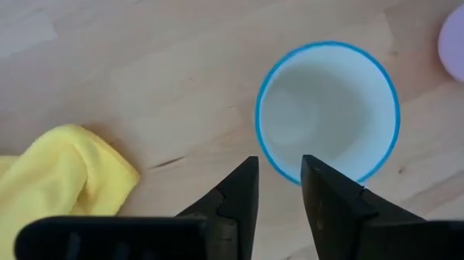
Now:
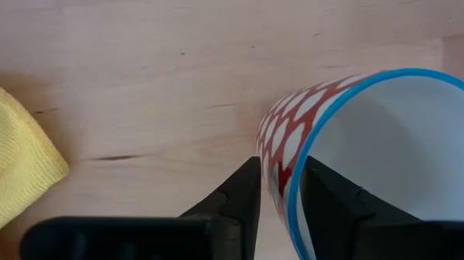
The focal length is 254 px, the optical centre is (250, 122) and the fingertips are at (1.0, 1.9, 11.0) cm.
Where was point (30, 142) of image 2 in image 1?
[113, 162]
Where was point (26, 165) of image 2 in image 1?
[114, 178]
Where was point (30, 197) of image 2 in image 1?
[121, 200]
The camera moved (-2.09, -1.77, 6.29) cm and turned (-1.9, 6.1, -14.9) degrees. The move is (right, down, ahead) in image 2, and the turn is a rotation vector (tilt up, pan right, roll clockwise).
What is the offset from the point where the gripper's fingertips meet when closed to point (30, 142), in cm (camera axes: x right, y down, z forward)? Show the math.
Same point in image 1: (113, 162)
Lens distortion: small
Without the rotation = (113, 162) rotated by (1.9, -6.1, 14.9) degrees = (71, 113)
Parallax in x = 71 - 30 = 41 px
Pixels from centre = 71 - 250 = -179 px
Depth = (focal length * move right - pixels from centre * move ahead) / parallax = (254 * (-2.09) - (-179) * 6.29) / 41 = (-530.86 - (-1125.91)) / 41 = 595.05 / 41 = 14.5 cm
Right of the camera ~ -12.7 cm
Down from the camera ~ 1.2 cm
Offset = (right, down, depth) - fingertips = (-12.7, 1.2, 14.5) - (1.0, 1.9, 11.0) = (-13.7, -0.7, 3.5) cm
Between the fingers? no
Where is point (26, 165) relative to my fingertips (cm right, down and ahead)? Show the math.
Same point in image 1: (114, 178)
Lens distortion: small
Without the rotation = (114, 178) rotated by (1.9, -6.1, 14.9) degrees = (68, 130)
Parallax in x = 68 - 26 = 42 px
Pixels from centre = 68 - 250 = -182 px
Depth = (focal length * move right - pixels from centre * move ahead) / parallax = (254 * (-2.09) - (-182) * 6.29) / 42 = (-530.86 - (-1144.78)) / 42 = 613.92 / 42 = 14.6 cm
Right of the camera = (x - centre x) * depth / focal length = (26 - 250) * 14.6 / 254 = -12.9 cm
Down from the camera = (y - centre y) * depth / focal length = (165 - 122) * 14.6 / 254 = 2.5 cm
Offset = (right, down, depth) - fingertips = (-12.9, 2.5, 14.6) - (1.0, 1.9, 11.0) = (-13.9, 0.6, 3.6) cm
Between the fingers? no
